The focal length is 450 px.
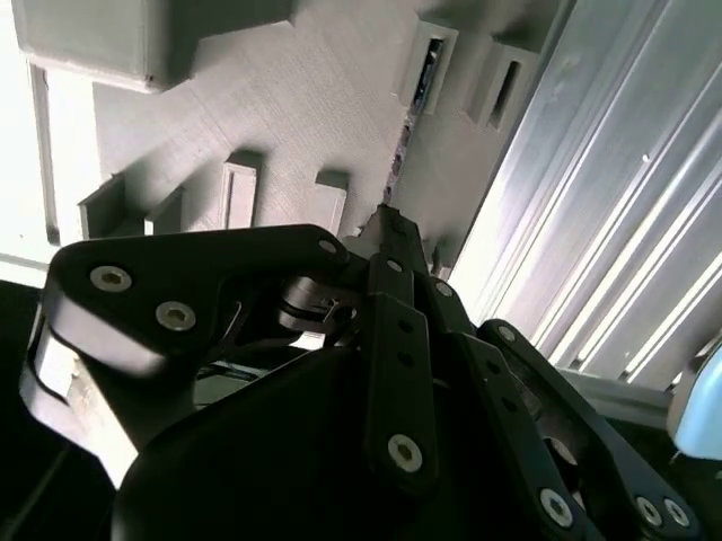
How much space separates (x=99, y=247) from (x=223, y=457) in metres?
0.046

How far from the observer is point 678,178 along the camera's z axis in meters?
0.243

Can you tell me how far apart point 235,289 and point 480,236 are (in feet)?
0.646

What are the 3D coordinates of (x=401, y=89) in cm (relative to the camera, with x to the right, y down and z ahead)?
(1.9, -8.2, 20.7)

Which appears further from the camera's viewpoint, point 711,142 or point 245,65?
point 711,142

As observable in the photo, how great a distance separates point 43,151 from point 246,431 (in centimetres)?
25.5

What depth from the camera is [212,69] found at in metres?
0.213

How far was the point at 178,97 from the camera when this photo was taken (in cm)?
22.0

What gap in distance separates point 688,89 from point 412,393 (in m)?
0.236

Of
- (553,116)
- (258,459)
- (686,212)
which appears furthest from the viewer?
(686,212)

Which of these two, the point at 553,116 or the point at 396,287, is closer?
the point at 396,287

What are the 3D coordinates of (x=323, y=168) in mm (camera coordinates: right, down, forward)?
(-19, -52, 238)

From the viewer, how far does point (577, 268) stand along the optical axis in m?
0.275

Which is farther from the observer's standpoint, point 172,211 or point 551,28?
point 172,211

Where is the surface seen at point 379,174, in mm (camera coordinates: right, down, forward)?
(11, -50, 240)

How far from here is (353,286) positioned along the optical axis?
0.117 meters

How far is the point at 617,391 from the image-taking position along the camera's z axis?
33.0cm

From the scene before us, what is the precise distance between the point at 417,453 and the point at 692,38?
24.4 cm

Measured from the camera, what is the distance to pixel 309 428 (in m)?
0.072

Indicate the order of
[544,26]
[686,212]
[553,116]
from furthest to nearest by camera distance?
1. [686,212]
2. [553,116]
3. [544,26]

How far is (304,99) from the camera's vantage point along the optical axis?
0.721 feet

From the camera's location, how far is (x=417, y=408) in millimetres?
76

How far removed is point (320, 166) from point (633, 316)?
0.225 meters
